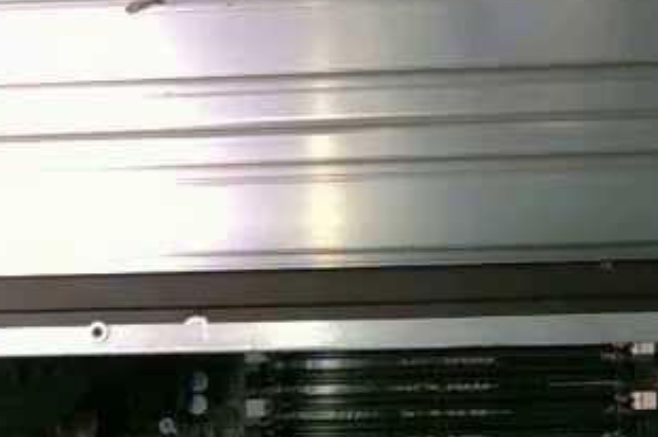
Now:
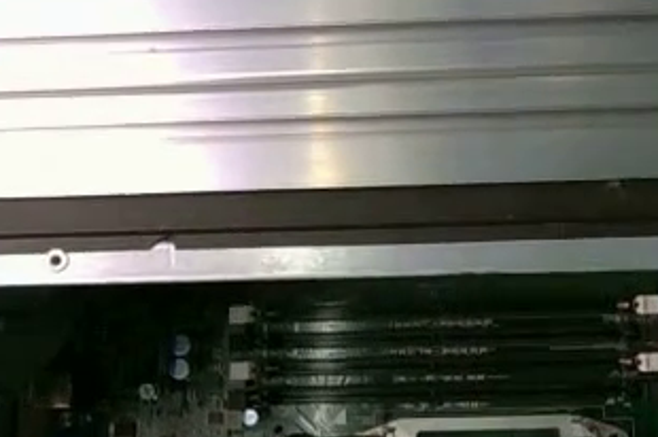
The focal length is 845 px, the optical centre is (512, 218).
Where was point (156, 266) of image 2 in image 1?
[189, 338]
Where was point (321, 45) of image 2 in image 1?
[326, 91]
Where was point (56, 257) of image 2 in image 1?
[97, 329]
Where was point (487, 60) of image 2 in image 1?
[489, 105]
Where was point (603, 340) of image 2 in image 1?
[600, 377]
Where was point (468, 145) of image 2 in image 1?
[470, 187]
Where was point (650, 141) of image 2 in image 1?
[645, 183]
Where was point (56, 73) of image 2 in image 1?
[76, 116]
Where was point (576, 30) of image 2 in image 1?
[574, 77]
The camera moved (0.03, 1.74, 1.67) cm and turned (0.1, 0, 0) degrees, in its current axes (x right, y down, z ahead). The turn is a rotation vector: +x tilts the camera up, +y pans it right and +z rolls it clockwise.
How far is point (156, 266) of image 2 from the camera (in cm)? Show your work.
In image 1: (189, 338)
Lens distortion: small
Corrected for the turn = (189, 338) rotated by (-0.1, 0, 0) degrees = (189, 340)
Parallax in y = 340 - 266 = 74 px
Pixels from centre = 340 - 218 = 122 px
Depth = (focal length · move down - pixels from centre · move ahead) / parallax = (845 · 1.74 - 122 · 1.67) / 74 = (1470.3 - 203.74) / 74 = 1266.56 / 74 = 17.1 cm
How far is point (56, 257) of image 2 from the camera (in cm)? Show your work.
In image 1: (97, 329)
Lens distortion: small
Corrected for the turn = (97, 329) rotated by (-0.1, 0, 0) degrees = (97, 331)
Parallax in y = 331 - 257 = 74 px
Pixels from centre = 331 - 218 = 113 px
Depth = (focal length · move down - pixels from centre · move ahead) / parallax = (845 · 1.74 - 113 · 1.67) / 74 = (1470.3 - 188.71) / 74 = 1281.59 / 74 = 17.3 cm
